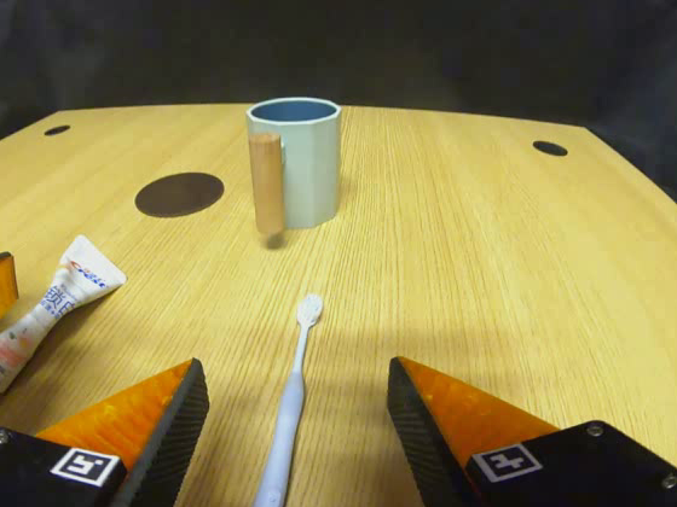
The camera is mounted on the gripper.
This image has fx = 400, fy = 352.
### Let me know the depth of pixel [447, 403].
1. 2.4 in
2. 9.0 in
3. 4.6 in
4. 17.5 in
3. 4.6 in

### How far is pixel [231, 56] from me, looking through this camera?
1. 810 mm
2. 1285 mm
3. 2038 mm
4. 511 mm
4. 511 mm

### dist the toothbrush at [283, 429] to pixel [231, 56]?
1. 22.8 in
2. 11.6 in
1. 22.8 in

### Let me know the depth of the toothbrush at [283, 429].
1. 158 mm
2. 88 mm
1. 158 mm

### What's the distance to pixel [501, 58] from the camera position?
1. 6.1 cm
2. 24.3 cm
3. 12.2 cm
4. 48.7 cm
4. 48.7 cm

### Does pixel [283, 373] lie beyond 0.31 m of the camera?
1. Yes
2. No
2. No

